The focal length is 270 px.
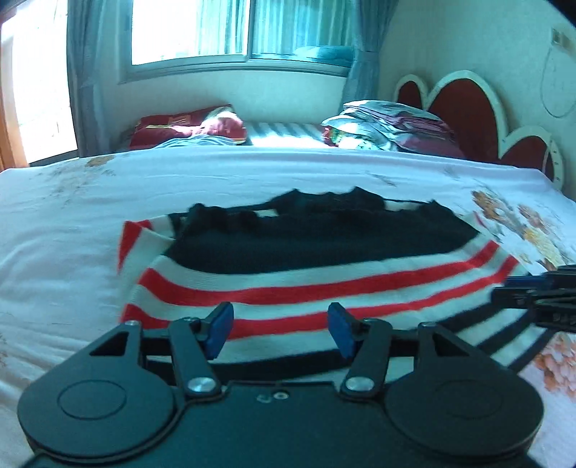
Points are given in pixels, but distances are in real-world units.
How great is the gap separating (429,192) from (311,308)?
35.6cm

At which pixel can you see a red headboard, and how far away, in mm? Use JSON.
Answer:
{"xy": [468, 107], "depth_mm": 1122}

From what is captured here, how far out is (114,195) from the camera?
1.077 ft

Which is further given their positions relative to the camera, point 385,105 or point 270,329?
point 385,105

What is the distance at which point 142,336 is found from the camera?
0.08 meters

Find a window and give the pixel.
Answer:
(234, 32)

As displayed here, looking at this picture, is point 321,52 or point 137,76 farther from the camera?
point 321,52

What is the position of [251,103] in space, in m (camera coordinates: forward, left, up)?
(1.650, 0.215, 0.967)

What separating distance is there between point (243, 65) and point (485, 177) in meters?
1.61

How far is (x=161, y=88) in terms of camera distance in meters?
1.42

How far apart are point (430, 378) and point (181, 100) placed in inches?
74.62

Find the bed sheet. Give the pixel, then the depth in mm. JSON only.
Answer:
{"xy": [251, 179], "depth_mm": 387}

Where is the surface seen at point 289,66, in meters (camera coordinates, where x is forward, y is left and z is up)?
(1.568, -0.051, 1.239)

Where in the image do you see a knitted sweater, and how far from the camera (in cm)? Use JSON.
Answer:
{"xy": [309, 284], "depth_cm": 22.3}

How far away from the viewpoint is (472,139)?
115.5cm

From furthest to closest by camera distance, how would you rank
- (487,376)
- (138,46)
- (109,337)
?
(138,46) → (109,337) → (487,376)

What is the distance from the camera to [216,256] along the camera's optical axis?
0.24 m

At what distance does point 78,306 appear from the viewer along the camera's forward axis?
0.19 metres

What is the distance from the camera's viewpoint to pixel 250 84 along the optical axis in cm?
157.4

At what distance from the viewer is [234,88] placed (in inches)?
61.55

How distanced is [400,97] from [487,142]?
2.899ft
